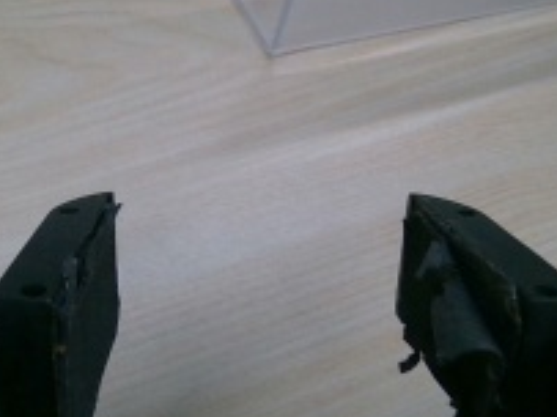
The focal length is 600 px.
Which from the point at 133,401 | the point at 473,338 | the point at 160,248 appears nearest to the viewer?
the point at 473,338

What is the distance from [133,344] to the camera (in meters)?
0.13

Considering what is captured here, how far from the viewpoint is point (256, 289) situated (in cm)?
14.9

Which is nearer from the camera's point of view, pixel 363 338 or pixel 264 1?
pixel 363 338

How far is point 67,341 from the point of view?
6.6 centimetres

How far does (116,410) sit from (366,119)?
0.374 feet

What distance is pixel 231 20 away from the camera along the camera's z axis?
19.9cm

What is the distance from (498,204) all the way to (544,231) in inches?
0.59

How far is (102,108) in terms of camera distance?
167 mm

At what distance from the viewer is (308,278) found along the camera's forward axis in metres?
0.15

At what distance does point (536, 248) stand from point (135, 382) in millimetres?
118

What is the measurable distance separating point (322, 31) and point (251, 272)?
87 mm

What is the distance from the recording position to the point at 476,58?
8.53 inches

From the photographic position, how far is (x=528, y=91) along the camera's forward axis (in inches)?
8.40

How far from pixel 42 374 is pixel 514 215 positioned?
0.498 ft

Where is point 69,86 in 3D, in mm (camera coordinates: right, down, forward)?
(-61, -36, 169)

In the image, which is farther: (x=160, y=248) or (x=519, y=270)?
(x=160, y=248)

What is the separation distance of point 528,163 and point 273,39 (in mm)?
89

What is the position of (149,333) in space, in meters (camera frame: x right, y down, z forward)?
(-0.030, 0.029, 0.136)

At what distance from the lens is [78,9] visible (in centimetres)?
18.6

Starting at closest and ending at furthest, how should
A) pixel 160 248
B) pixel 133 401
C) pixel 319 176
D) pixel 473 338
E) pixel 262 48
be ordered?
1. pixel 473 338
2. pixel 133 401
3. pixel 160 248
4. pixel 319 176
5. pixel 262 48

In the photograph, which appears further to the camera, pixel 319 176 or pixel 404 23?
pixel 404 23

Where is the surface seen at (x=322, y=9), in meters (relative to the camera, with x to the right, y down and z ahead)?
(0.013, -0.060, 0.184)
